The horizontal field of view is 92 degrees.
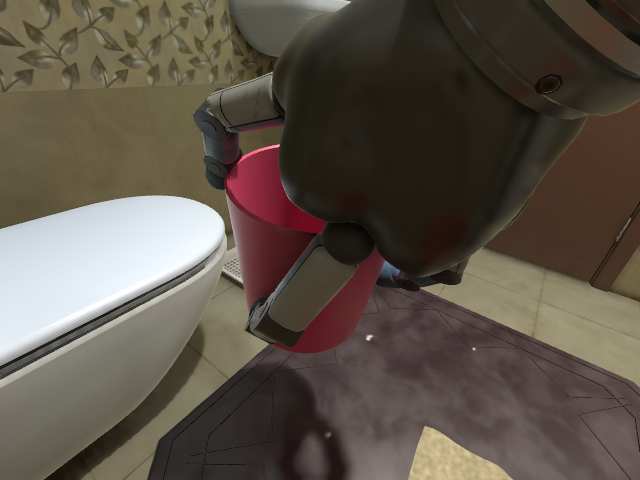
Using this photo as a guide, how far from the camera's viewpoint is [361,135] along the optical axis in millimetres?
77

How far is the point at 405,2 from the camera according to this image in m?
0.066

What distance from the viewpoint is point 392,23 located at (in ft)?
0.220

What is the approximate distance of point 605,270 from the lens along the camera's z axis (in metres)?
1.162

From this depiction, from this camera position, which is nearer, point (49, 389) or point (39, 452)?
point (49, 389)

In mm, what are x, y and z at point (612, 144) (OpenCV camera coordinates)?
(974, -318, 1028)

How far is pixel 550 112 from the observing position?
6.4 cm

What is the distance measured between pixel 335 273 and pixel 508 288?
4.251ft

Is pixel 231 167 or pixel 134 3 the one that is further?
pixel 134 3

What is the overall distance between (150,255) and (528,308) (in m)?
1.181

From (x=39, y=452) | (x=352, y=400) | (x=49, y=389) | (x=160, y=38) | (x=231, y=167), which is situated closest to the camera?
(x=231, y=167)

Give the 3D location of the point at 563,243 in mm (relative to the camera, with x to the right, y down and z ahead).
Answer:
(963, 14, 1221)

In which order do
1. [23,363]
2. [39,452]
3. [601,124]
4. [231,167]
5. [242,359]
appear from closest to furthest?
[231,167] < [23,363] < [39,452] < [242,359] < [601,124]

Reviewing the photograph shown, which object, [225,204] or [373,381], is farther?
[225,204]

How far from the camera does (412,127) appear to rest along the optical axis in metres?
0.072

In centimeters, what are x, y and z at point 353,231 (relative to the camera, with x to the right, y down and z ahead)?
(1.1, -0.3, 9.9)

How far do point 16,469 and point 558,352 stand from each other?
29.70 inches

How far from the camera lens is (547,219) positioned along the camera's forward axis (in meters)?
1.222

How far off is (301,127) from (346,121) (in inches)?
0.54

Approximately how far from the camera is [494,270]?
1.273 meters

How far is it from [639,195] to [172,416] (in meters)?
1.551

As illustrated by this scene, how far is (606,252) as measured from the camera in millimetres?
1150

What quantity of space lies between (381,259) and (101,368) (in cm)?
50.3
